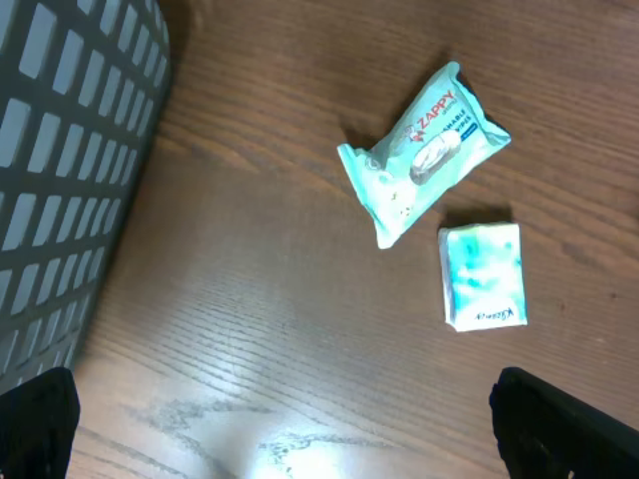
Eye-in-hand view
Question: In three-dimensional space, how far apart are the teal tissue pack seen at (479, 246) and the grey basket seen at (8, 88)?
Answer: Just about 291 millimeters.

Question: I'm about to grab the teal tissue pack seen at (479, 246). How wide is it?
Answer: Around 55 millimeters, I'd say.

Question: Could you estimate how far the packet seen at (443, 139) is from the camera?
Answer: The depth is 297 millimeters.

Question: I'd like the distance from the camera to the grey basket.
Answer: Roughly 157 millimeters from the viewpoint.

